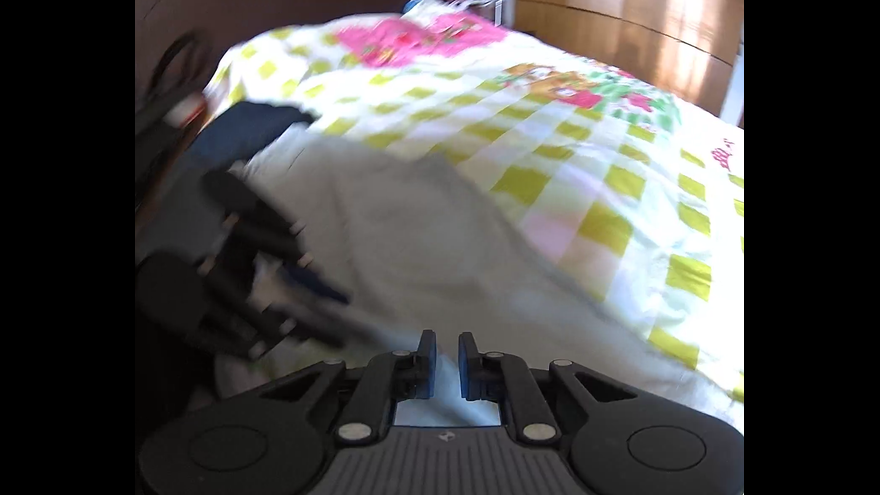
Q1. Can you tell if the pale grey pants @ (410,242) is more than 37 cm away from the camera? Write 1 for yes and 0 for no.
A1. 0

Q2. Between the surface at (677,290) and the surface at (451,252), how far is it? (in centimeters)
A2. 23.0 cm

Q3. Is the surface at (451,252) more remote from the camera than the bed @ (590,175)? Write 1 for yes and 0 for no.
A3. 0

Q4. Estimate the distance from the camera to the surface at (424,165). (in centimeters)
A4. 36.4 cm

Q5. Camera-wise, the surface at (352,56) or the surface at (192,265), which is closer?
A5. the surface at (192,265)

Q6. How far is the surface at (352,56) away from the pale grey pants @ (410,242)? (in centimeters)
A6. 77.6 cm

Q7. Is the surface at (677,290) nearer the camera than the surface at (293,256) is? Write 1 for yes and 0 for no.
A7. 0

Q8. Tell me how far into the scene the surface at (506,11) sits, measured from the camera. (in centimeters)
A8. 187.4 cm

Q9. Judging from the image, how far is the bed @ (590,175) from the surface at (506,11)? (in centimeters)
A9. 231.4 cm

